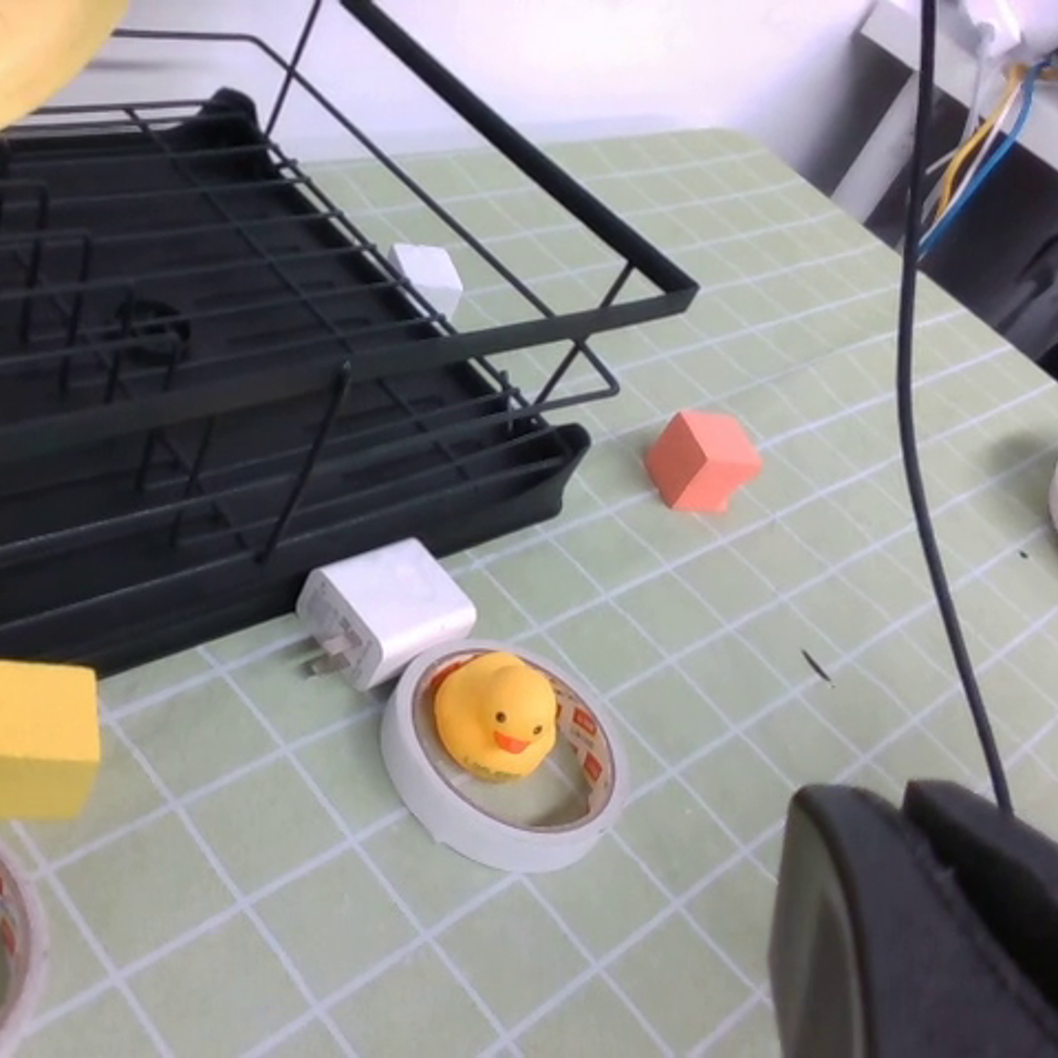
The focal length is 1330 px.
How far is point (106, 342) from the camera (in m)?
0.584
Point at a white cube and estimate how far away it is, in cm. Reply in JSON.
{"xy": [426, 265], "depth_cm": 69.3}
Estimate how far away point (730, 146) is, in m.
1.060
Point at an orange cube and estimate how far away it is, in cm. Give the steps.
Pixel: (699, 461)
Opposite edges: (665, 503), (737, 422)
Apparent span = sqrt((737 - 665)**2 + (503 - 422)**2) = 108 px
Real span ~ 5.7 cm
Depth = focal length * real span / apparent span = 1330 * 5.7 / 108 = 70.2 cm
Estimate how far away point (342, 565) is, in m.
0.525
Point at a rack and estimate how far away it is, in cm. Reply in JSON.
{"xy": [54, 386], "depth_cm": 55.3}
